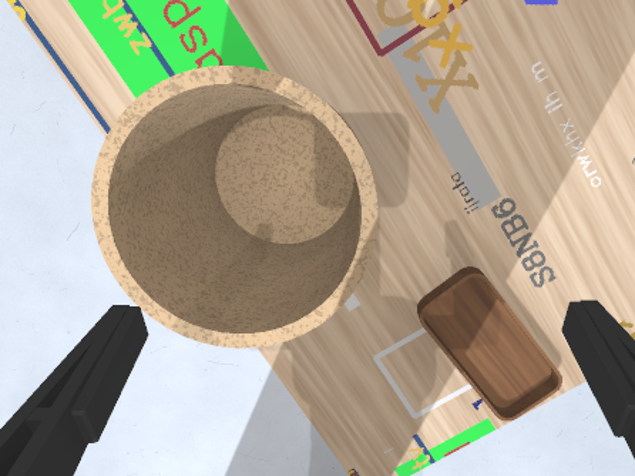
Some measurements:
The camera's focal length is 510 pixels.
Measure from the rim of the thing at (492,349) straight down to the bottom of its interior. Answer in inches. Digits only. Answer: 0.4
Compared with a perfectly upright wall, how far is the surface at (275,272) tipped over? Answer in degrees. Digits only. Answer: 1
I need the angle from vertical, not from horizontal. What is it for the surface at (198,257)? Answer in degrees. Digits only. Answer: 1
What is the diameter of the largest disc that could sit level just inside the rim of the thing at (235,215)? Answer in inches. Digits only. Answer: 3.0
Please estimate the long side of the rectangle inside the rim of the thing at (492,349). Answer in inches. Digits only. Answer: 3.2
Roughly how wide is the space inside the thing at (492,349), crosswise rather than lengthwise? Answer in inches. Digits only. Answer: 1.5
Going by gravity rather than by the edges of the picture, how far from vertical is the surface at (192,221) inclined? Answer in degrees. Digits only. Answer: 1
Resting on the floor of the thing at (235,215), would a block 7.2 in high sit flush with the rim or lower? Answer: no
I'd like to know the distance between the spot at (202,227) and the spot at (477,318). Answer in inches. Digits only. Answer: 6.1
